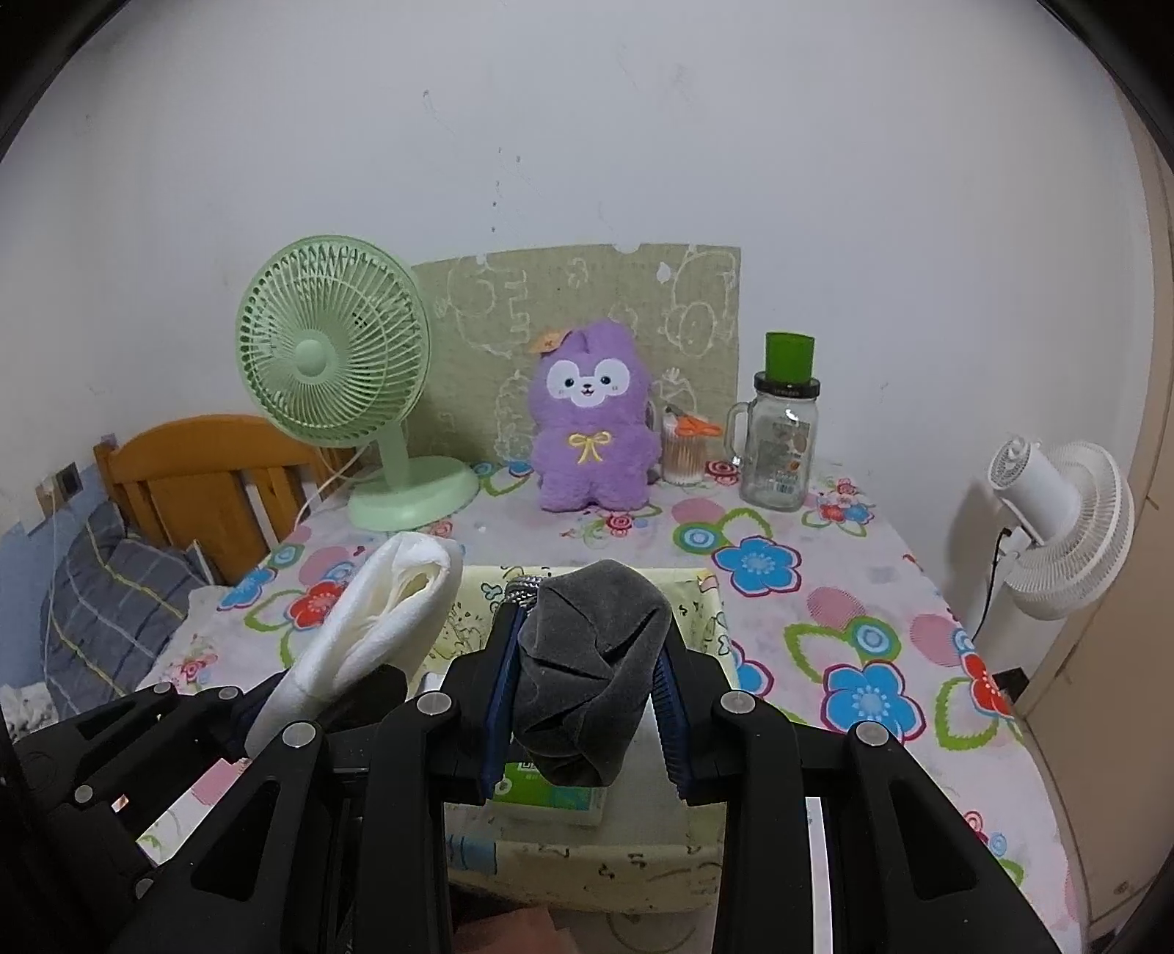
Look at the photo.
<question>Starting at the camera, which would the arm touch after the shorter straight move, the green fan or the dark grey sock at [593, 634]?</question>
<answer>The dark grey sock.</answer>
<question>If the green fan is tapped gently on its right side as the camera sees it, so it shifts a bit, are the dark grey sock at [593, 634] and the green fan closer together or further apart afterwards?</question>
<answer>Further apart.</answer>
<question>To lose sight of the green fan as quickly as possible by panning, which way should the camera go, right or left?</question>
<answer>Right.</answer>
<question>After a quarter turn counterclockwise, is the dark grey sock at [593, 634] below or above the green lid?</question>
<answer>Below.</answer>
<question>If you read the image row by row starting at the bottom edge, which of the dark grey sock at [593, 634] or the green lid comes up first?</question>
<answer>The dark grey sock.</answer>
